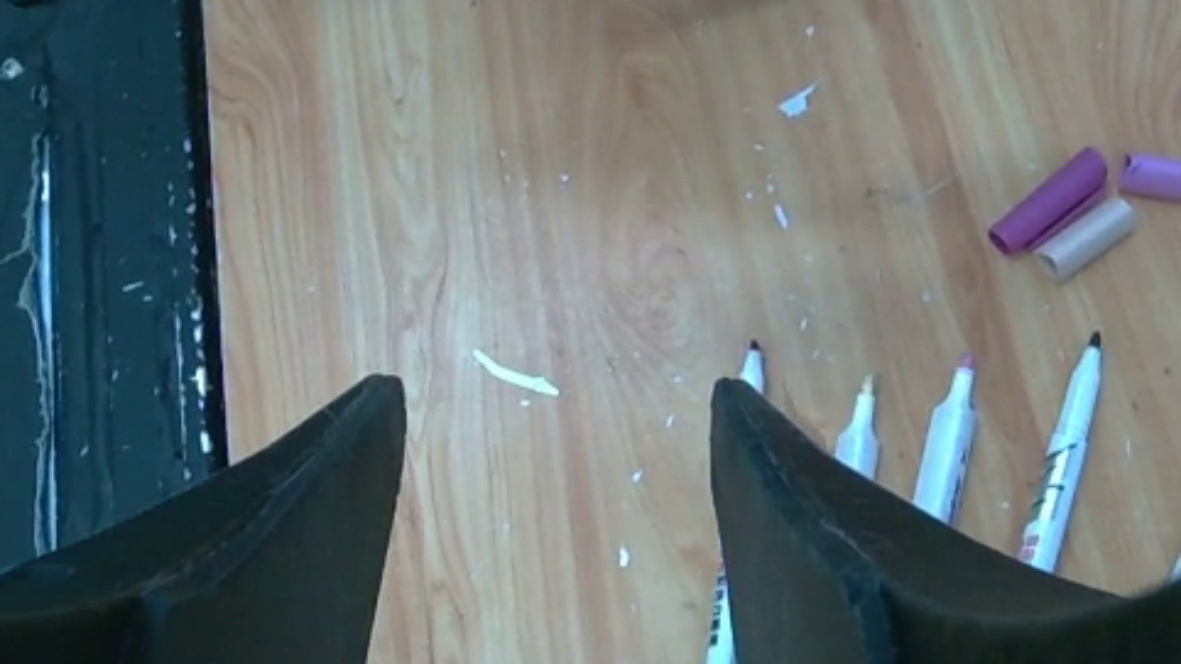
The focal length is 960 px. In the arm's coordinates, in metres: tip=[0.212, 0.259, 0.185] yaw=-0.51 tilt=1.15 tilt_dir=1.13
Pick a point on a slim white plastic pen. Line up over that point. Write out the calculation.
Slim white plastic pen: pixel (1069, 444)
Going straight down, the gripper lands at: (661, 478)
Error right in the image ~ 0.125 m
Error up in the image ~ 0.007 m
Image right, in the arm's axes = (cos(yaw), sin(yaw)) = (cos(-0.51), sin(-0.51)) = (0.873, -0.488)
Image up, in the arm's axes = (-sin(yaw), cos(yaw)) = (0.488, 0.873)
Move = error right * image right + error up * image up = 0.125 * (0.873, -0.488) + 0.007 * (0.488, 0.873) = (0.113, -0.055) m
Goal = tip + move = (0.212, 0.259) + (0.113, -0.055) = (0.325, 0.204) m
Length of the move = sqrt(0.113**2 + (-0.055)**2) = 0.126 m
Lined up before moving (within 0.02 m)? 0.126 >= 0.02, so no
